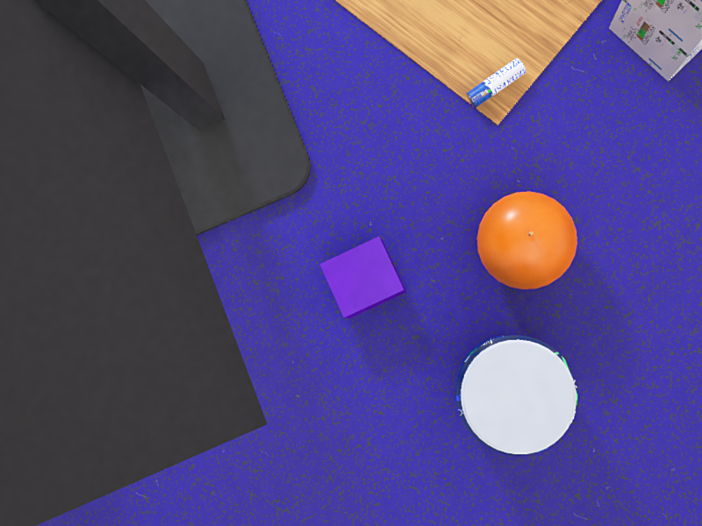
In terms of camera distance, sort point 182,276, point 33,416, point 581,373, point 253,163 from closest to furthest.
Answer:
point 33,416, point 182,276, point 581,373, point 253,163

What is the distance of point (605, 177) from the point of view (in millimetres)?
652

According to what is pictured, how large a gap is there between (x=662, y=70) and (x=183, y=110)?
0.384m

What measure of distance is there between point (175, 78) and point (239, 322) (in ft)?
0.697

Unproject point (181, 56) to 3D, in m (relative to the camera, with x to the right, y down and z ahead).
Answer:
(-0.130, -0.158, 0.614)

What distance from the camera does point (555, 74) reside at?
66.5cm

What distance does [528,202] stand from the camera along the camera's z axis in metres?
0.598

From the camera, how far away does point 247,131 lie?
0.686 m

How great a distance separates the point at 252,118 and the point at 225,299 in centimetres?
15.6

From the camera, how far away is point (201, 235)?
2.276 ft

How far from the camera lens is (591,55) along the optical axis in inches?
26.09

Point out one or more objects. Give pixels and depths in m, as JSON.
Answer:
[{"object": "battery", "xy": [496, 82], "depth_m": 0.655}, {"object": "jar", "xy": [516, 394], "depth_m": 0.527}, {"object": "block", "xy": [362, 278], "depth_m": 0.638}]

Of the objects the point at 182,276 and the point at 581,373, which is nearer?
the point at 182,276

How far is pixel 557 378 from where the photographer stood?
52.5 centimetres

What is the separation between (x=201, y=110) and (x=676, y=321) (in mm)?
415

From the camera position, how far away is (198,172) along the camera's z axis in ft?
2.260

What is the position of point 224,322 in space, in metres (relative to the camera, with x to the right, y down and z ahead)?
(-0.084, 0.039, 0.535)

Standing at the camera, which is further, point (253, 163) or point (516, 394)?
point (253, 163)
